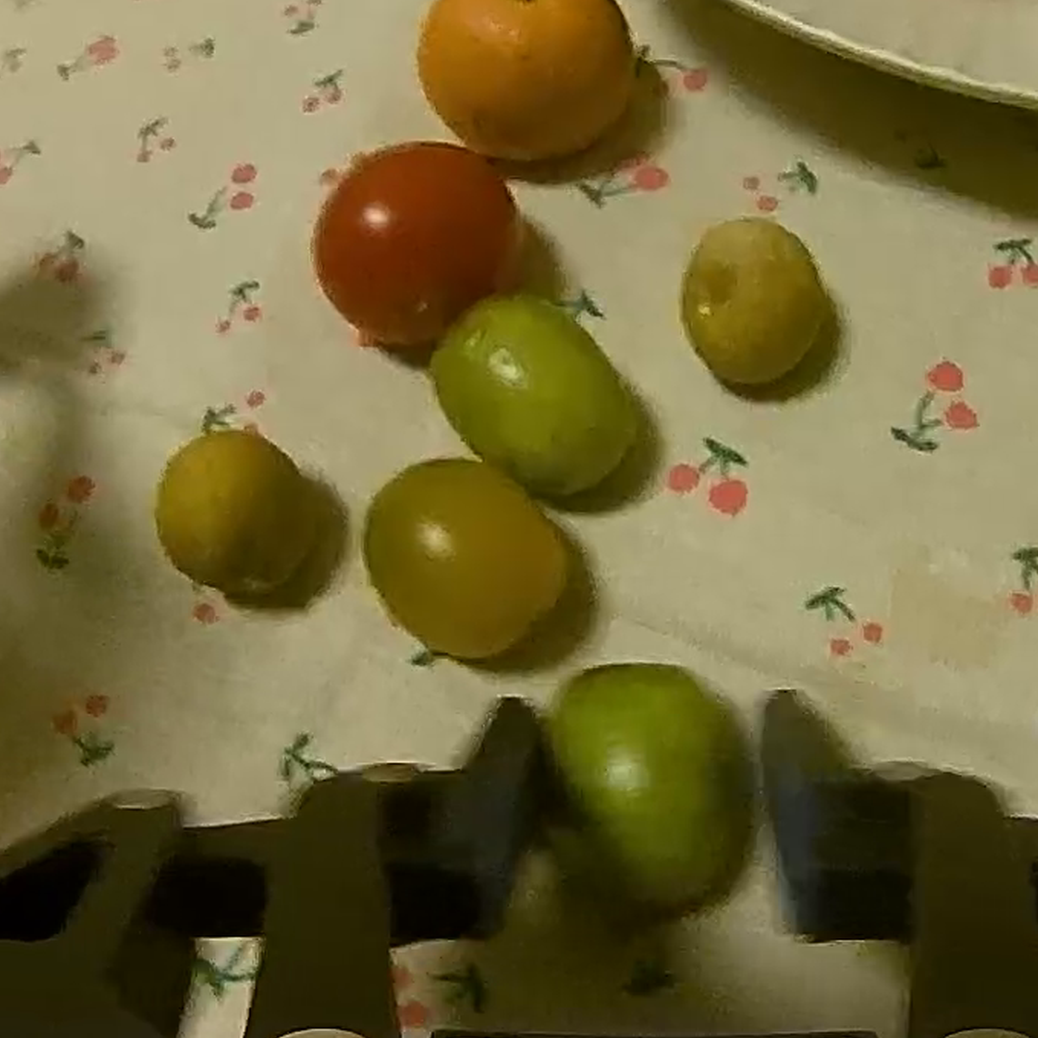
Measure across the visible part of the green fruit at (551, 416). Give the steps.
True size ≈ 3.5 cm
Endpoints: (460, 319), (608, 476)
Size in the image = √((608 − 460)² + (476 − 319)²) = 216 px
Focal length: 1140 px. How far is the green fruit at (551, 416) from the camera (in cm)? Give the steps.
Depth = focal length × true size ÷ size in the image = 1140 × 3.5 ÷ 216 = 18.5 cm
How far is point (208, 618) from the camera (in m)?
0.184
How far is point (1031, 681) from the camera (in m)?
0.171
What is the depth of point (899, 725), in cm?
16.9
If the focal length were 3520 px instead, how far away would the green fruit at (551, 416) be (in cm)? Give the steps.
Depth = focal length × true size ÷ size in the image = 3520 × 3.5 ÷ 216 = 57.0 cm
